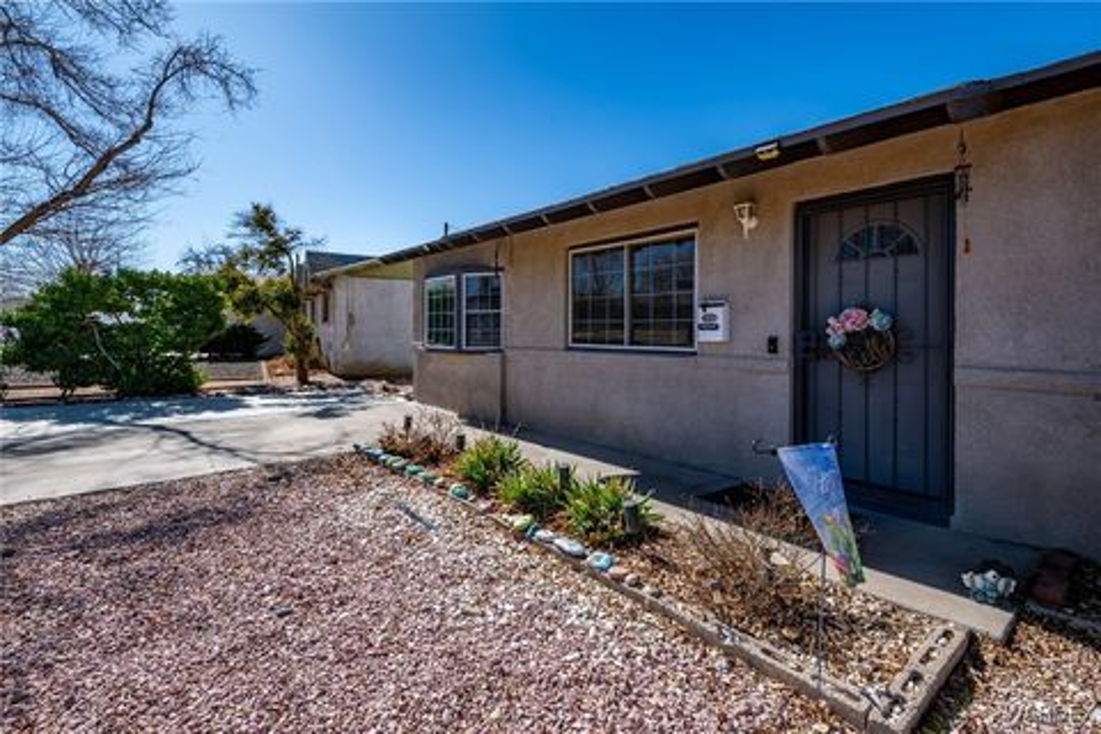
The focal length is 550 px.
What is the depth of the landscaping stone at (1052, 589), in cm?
306.1
